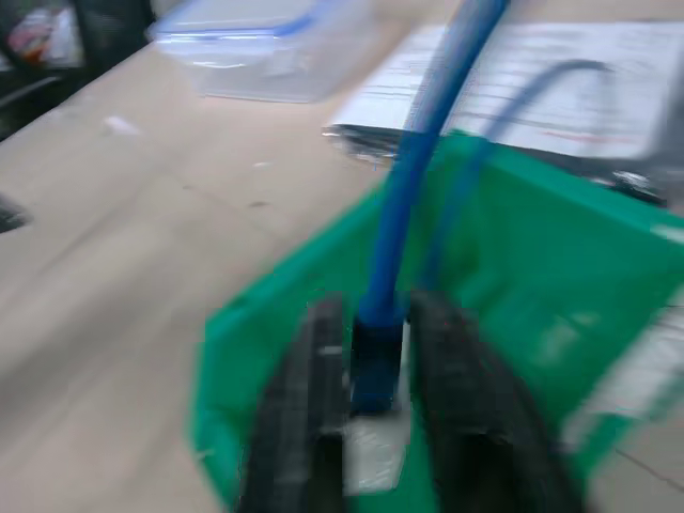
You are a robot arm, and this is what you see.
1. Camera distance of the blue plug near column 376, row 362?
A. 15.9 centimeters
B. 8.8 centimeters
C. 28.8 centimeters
B
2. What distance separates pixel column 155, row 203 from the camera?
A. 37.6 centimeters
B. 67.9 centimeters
A
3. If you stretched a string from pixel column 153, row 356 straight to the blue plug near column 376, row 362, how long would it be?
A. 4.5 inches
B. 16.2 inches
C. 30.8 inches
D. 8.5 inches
D
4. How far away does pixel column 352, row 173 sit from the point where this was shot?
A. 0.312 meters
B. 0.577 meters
A
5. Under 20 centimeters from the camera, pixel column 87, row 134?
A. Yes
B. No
B
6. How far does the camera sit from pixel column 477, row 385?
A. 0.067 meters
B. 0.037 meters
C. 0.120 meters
A
